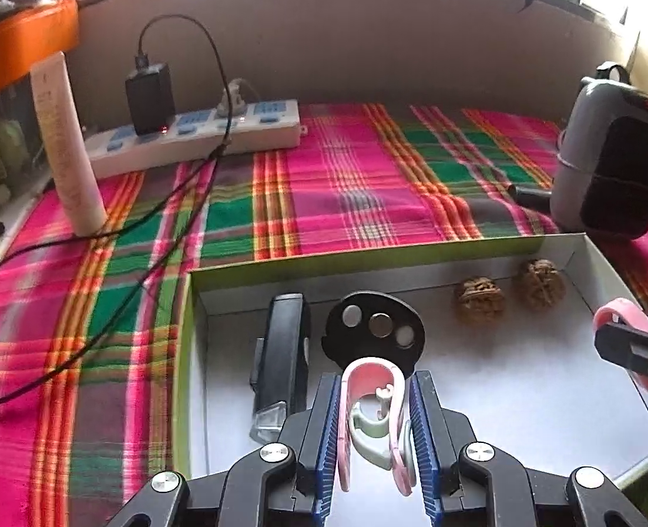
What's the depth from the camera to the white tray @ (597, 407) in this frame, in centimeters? approx. 14.1 centimeters
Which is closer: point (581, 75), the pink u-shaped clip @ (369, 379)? the pink u-shaped clip @ (369, 379)
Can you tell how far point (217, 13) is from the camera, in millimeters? approx. 388 millimeters
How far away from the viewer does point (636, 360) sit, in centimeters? approx. 10.2 centimeters
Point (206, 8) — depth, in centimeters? approx. 38.0 centimeters
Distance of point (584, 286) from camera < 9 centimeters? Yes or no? no
